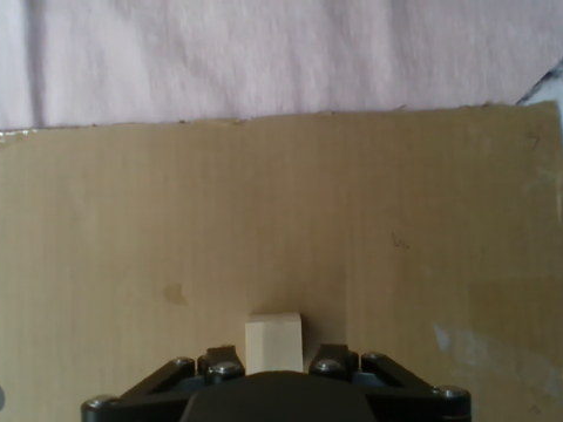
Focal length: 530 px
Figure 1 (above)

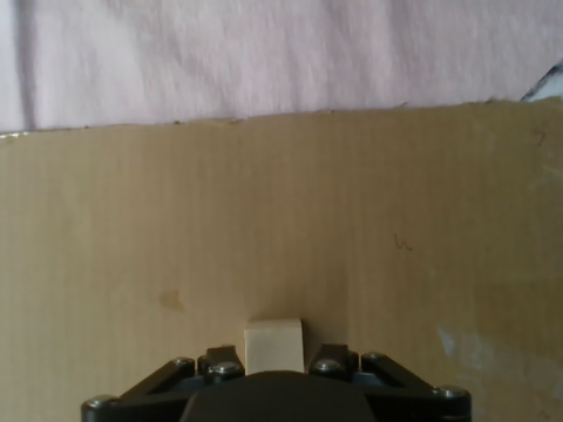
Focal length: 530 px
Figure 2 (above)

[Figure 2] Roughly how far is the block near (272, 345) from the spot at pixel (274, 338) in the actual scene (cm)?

0.4

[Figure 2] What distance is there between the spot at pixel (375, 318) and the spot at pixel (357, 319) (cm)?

1.1

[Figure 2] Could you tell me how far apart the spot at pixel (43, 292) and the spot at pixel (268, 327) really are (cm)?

13.3

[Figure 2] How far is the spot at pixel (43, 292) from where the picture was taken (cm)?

30.8

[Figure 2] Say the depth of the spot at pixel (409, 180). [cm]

31.4

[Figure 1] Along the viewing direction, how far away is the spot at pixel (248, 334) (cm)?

29.1

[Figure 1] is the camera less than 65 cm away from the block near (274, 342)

Yes.

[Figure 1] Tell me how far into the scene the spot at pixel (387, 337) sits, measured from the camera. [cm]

31.7

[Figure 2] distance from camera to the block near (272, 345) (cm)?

28.1

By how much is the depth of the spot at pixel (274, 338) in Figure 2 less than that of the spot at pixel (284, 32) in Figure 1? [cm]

5.3

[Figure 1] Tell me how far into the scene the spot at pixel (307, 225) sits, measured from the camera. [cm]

32.1

